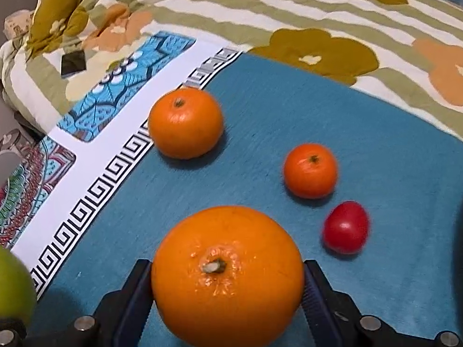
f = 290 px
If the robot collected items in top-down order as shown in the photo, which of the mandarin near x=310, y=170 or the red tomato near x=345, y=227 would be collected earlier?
The mandarin.
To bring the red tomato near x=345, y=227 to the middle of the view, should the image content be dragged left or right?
Left.
